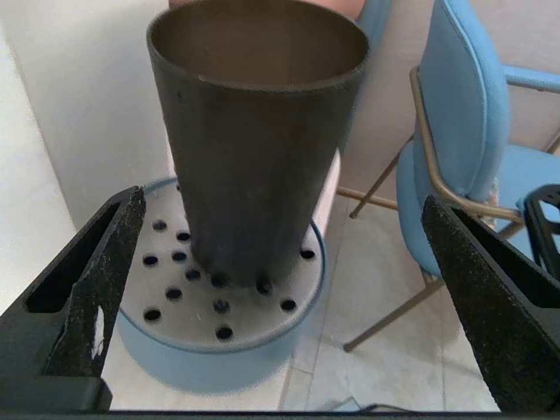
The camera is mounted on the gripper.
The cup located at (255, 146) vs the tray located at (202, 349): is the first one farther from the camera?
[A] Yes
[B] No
B
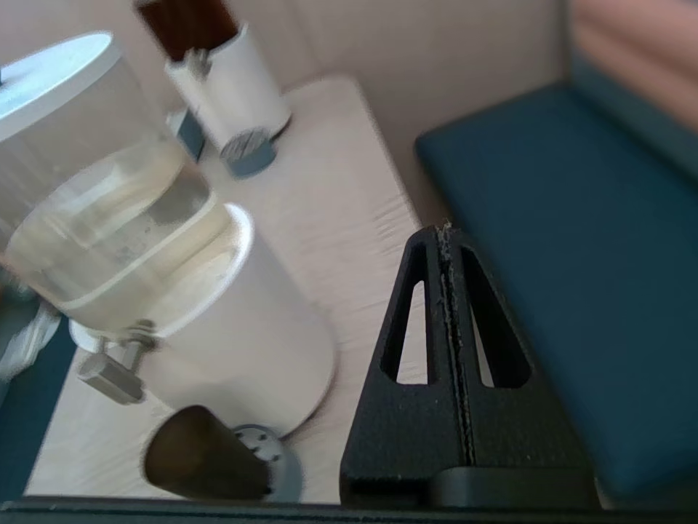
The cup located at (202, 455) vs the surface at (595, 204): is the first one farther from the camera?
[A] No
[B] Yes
A
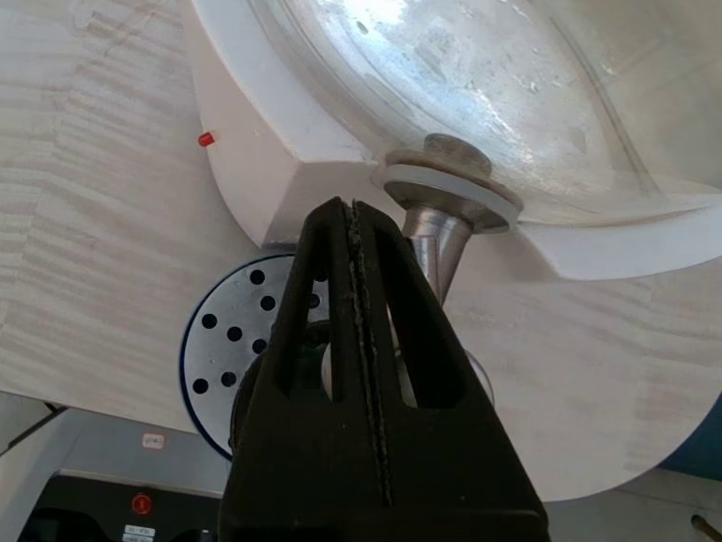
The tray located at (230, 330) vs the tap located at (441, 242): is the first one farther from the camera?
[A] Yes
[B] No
A
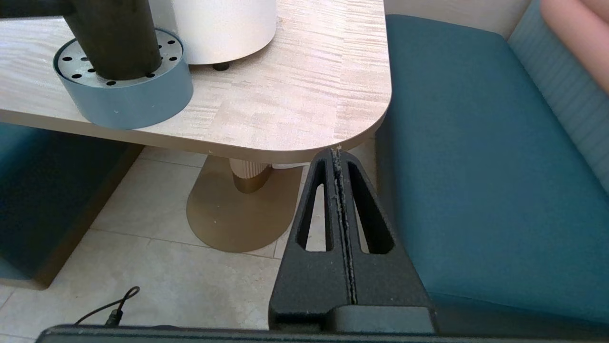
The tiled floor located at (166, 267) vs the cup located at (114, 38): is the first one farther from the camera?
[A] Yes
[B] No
A
